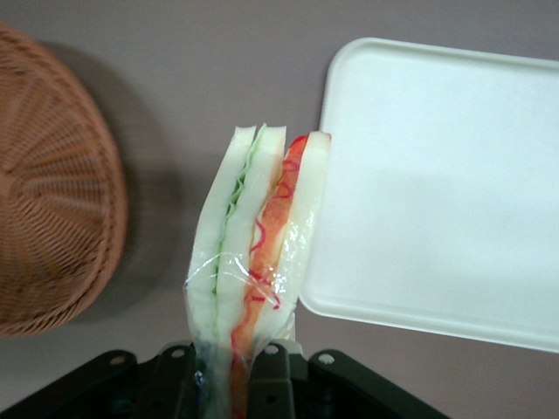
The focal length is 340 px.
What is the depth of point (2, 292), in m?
0.365
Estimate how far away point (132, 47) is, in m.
0.317
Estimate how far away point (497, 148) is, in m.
0.311
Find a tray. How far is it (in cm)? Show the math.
Pixel: (437, 183)
Opposite edges: (427, 332), (462, 51)
Span in pixels = √((462 - 427)² + (332 - 51)²) = 283 px
Real span ≈ 27.7 cm
Distance = focal length × real span / span in pixels = 340 × 27.7 / 283 = 33.3 cm
